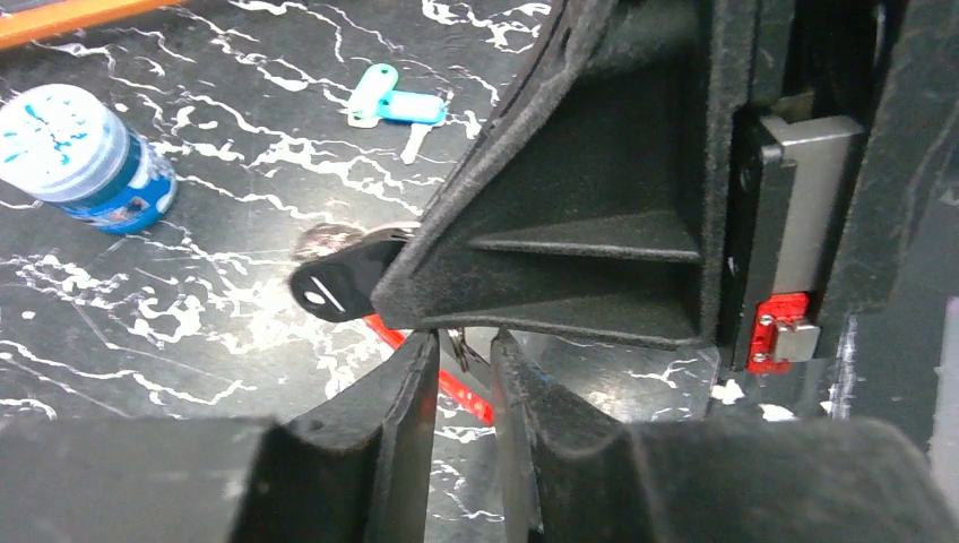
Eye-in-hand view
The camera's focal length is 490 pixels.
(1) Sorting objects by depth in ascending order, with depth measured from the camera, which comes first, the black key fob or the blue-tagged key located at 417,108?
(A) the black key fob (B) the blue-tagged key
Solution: A
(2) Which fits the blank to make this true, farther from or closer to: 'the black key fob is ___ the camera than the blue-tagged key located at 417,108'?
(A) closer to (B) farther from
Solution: A
